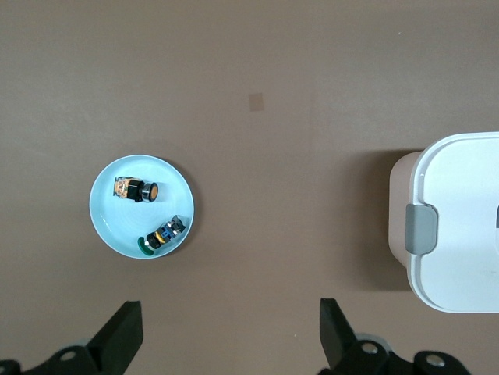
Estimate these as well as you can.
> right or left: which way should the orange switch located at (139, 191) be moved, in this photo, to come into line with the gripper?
Right
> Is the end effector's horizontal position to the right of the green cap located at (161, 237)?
Yes
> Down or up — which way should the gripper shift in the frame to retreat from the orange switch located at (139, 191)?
Down
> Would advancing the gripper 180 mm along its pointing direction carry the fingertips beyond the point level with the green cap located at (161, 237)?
No
